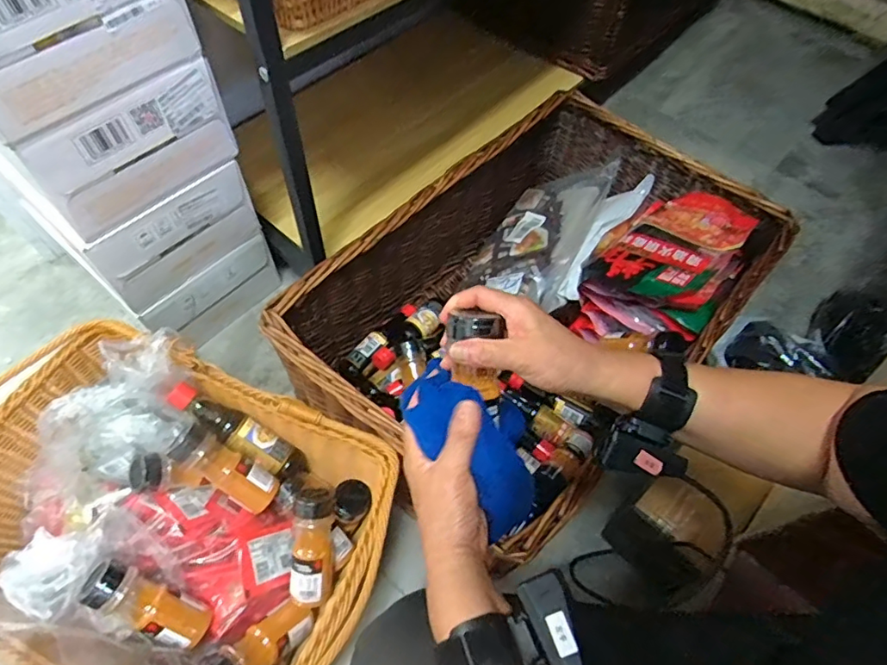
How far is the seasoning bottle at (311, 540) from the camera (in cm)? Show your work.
Opposite edges: (316, 487), (310, 607)
True size ≈ 14.1 cm
Apparent size = √((316 - 310)² + (607 - 487)²) = 120 px
Focal length ≈ 540 px
Distance = focal length · true size / apparent size = 540 · 14.1 / 120 = 63.5 cm
